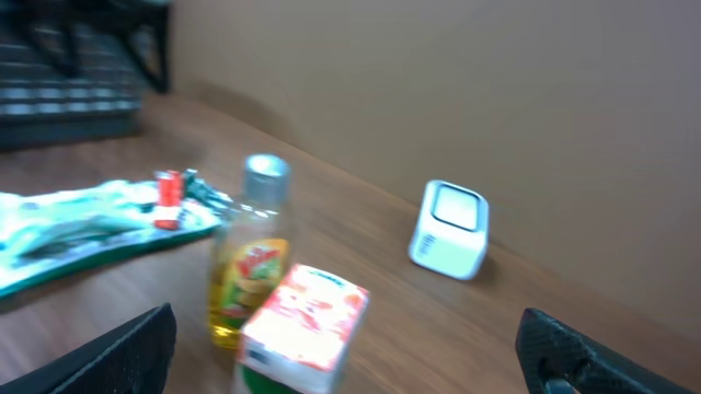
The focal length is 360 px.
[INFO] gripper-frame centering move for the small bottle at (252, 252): left 6.9 centimetres, then down 7.2 centimetres
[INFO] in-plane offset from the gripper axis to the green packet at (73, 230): left 25.3 centimetres, then down 9.2 centimetres
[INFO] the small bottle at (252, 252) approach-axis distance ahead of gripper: 14.4 centimetres
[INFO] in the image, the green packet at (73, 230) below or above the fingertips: above
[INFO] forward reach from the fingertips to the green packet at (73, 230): 20.8 centimetres
